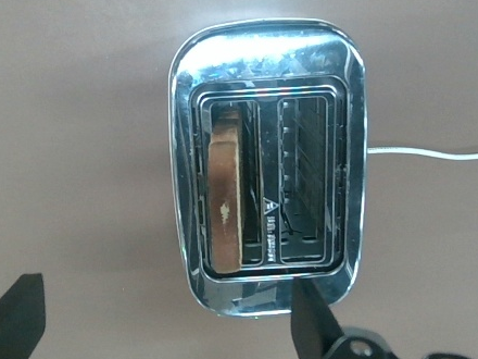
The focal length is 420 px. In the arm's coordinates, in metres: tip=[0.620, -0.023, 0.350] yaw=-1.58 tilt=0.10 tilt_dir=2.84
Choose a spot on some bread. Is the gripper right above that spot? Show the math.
Bread: pixel (227, 198)
Going straight down, the gripper lands at: (190, 162)
Gap right in the image ≈ 0.027 m
Gap up in the image ≈ -0.013 m
Image right, in the arm's axes = (cos(yaw), sin(yaw)) = (cos(-1.58), sin(-1.58)) = (-0.009, -1.000)
Image up, in the arm's axes = (-sin(yaw), cos(yaw)) = (1.000, -0.009)
Move = gap right * image right + gap up * image up = 0.027 * (-0.009, -1.000) + (-0.013) * (1.000, -0.009) = (-0.013, -0.027) m
Goal = tip + move = (0.620, -0.023) + (-0.013, -0.027) = (0.607, -0.050) m
Length of the move = sqrt((-0.013)^2 + (-0.027)^2) = 0.030 m
Lined up (within 0.02 m)? 0.030 >= 0.02, so no
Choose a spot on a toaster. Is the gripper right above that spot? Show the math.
Toaster: pixel (268, 66)
Going straight down, the gripper lands at: (190, 162)
Gap right in the image ≈ 0.059 m
Gap up in the image ≈ 0.075 m
Image right, in the arm's axes = (cos(yaw), sin(yaw)) = (cos(-1.58), sin(-1.58)) = (-0.009, -1.000)
Image up, in the arm's axes = (-sin(yaw), cos(yaw)) = (1.000, -0.009)
Move = gap right * image right + gap up * image up = 0.059 * (-0.009, -1.000) + 0.075 * (1.000, -0.009) = (0.074, -0.060) m
Goal = tip + move = (0.620, -0.023) + (0.074, -0.060) = (0.694, -0.083) m
Length of the move = sqrt(0.074^2 + (-0.060)^2) = 0.095 m
Lined up (within 0.02 m)? 0.095 >= 0.02, so no
